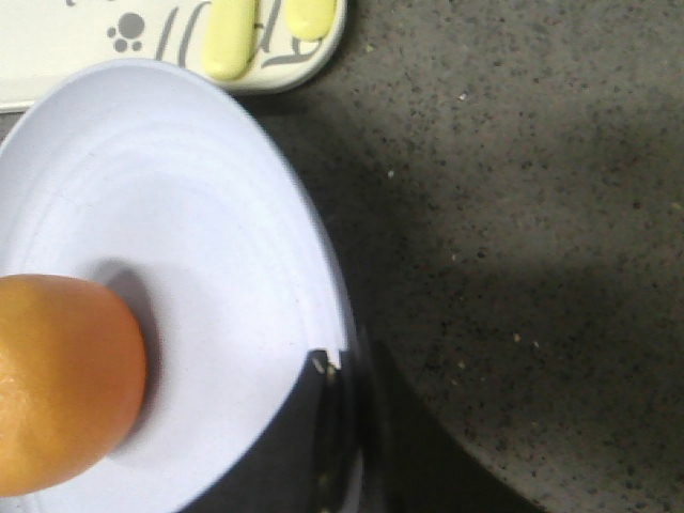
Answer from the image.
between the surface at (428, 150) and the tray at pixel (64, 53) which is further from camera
the tray at pixel (64, 53)
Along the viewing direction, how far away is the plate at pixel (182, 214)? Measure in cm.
18.9cm
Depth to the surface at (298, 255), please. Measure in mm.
152mm
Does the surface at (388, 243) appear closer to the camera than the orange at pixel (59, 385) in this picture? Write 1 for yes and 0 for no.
0
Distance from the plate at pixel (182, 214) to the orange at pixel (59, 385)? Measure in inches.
2.6in
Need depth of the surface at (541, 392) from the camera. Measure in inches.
7.4in
